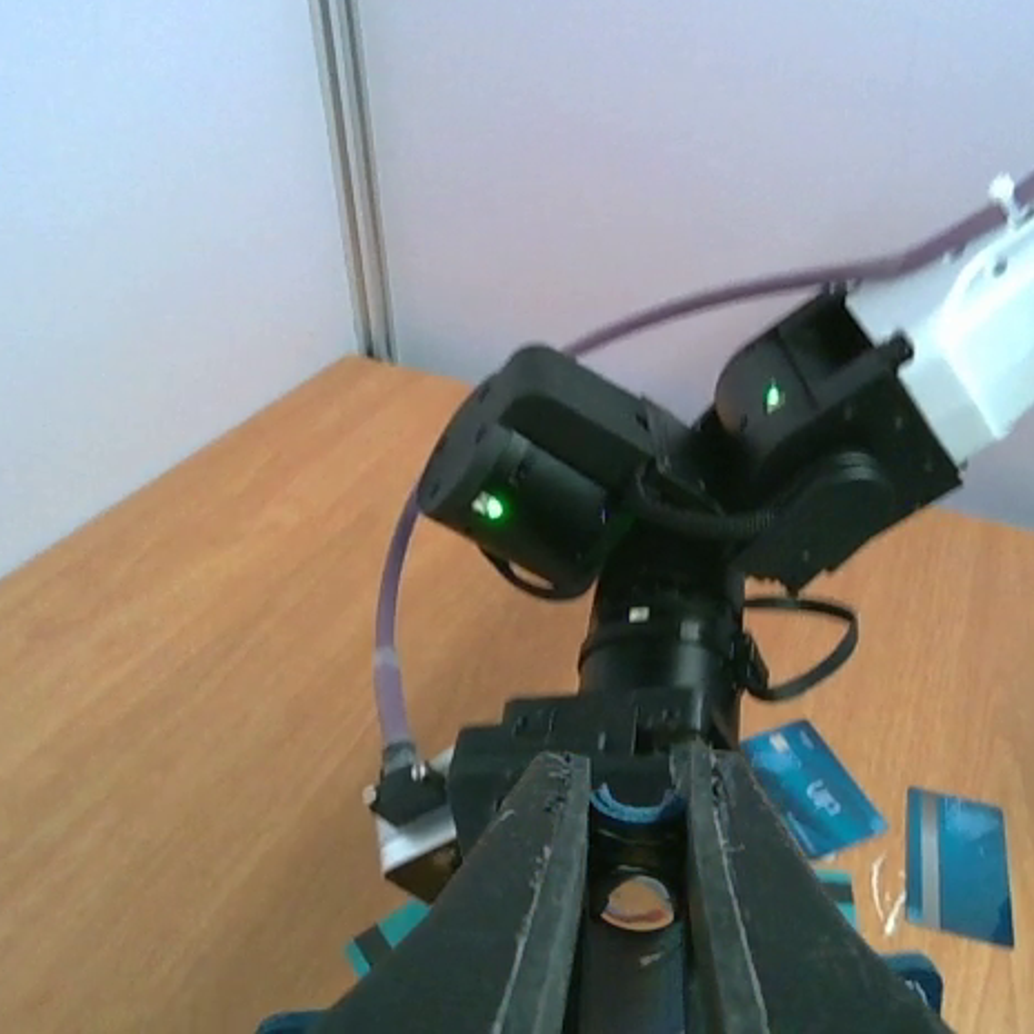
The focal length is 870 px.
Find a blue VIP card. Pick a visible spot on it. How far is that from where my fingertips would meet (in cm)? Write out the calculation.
Where the fingertips would meet: at (636, 802), depth ≈ 9.5 cm
Blue VIP card: at (812, 790), depth ≈ 50.3 cm
Ahead = object depth − fingertip depth = 50.3 − 9.5 = 40.8 cm
Right of the fingertips ≈ 10.5 cm
Down from the fingertips ≈ 13.8 cm
Total distance = √(ahead² + right² + down²) = √(40.8² + 10.5² + 13.8²) = 44.3 cm
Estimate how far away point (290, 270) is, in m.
0.808
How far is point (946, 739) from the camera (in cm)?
53.8
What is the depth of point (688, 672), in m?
0.280
